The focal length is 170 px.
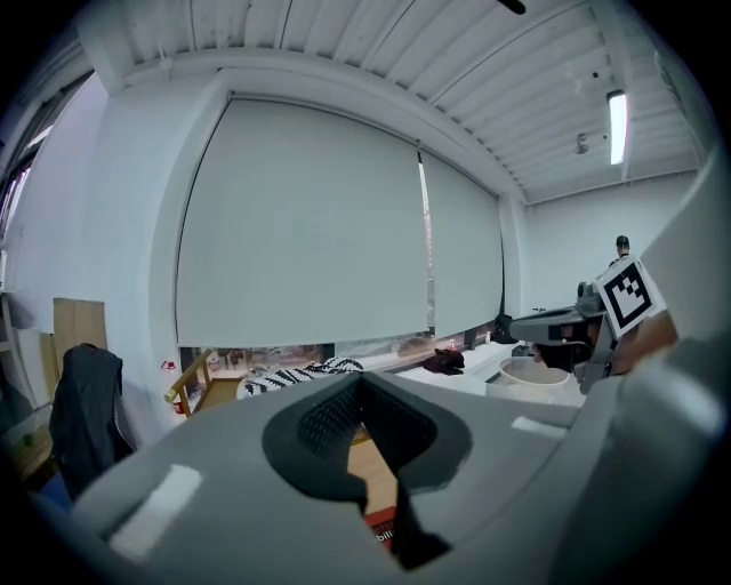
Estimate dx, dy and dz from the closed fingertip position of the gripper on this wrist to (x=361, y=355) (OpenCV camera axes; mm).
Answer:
(11, 480, 1184)

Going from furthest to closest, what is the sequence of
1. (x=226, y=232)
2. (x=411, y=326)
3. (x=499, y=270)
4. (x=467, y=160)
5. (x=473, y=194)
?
(x=499, y=270) → (x=473, y=194) → (x=467, y=160) → (x=411, y=326) → (x=226, y=232)

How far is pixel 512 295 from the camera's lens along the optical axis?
202.4 centimetres

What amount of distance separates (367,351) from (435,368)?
0.610 meters

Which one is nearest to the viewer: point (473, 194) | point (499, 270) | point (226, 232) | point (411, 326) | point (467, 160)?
point (226, 232)

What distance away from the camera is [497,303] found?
78.92 inches

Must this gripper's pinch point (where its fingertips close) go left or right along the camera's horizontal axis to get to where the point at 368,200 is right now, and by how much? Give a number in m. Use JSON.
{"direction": "right", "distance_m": 0.058}

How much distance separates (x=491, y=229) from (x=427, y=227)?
4.644 feet

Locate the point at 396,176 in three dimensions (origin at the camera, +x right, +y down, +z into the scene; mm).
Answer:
(312, -922, 1256)

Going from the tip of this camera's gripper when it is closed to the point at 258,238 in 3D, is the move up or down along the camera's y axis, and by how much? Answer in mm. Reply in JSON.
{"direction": "up", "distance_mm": 329}

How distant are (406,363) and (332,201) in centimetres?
138.0

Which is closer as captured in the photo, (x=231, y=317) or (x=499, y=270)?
(x=231, y=317)

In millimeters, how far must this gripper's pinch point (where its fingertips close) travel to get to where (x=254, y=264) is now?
949

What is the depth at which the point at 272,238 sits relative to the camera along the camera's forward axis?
884mm

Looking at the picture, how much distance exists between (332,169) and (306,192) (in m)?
0.271

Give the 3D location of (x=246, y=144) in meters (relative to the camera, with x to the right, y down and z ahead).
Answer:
(-0.724, -0.924, 0.788)

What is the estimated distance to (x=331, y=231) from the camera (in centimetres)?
102.7

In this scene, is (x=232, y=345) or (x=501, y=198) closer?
(x=232, y=345)

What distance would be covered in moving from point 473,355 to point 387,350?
1012 mm

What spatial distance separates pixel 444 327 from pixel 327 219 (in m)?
1.319

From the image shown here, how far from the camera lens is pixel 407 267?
4.153 ft

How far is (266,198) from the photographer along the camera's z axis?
0.865 m

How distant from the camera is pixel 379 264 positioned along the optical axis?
3.821ft

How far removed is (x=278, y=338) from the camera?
34.97 inches

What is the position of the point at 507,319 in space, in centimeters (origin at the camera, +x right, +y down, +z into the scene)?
(206.7, 43.6, 193.7)

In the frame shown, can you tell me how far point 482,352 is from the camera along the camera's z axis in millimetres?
1637

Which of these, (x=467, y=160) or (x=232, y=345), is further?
(x=467, y=160)
